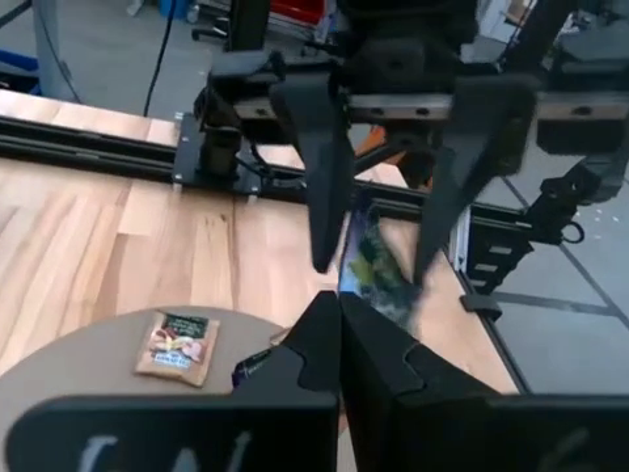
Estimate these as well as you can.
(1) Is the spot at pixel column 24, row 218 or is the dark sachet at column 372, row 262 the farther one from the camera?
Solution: spot at pixel column 24, row 218
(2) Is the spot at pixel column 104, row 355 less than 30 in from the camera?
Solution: yep
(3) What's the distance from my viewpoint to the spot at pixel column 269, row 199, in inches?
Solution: 25.3
